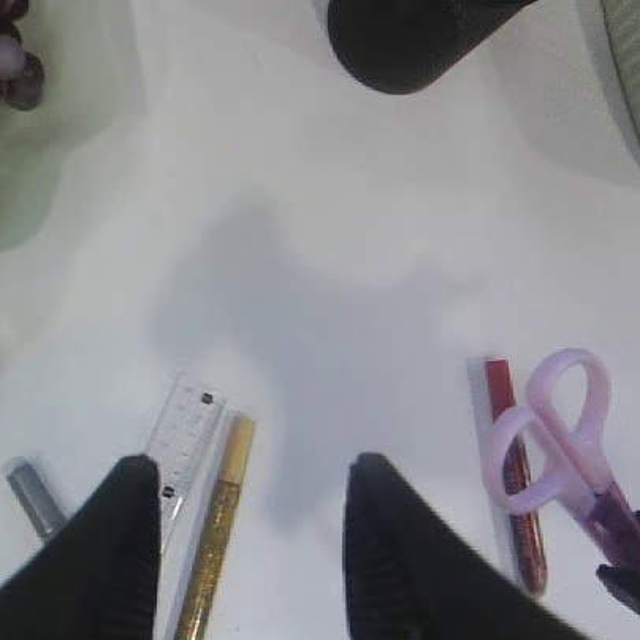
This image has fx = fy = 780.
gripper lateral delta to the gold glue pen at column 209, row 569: Left by 1.9 centimeters
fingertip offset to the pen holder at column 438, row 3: Right by 8.7 centimeters, up by 7.2 centimeters, forward by 28.7 centimeters
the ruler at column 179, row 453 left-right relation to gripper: Left
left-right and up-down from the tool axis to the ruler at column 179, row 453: Left by 3.4 centimeters, down by 13.6 centimeters
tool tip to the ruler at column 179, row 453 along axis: 23.4 centimeters
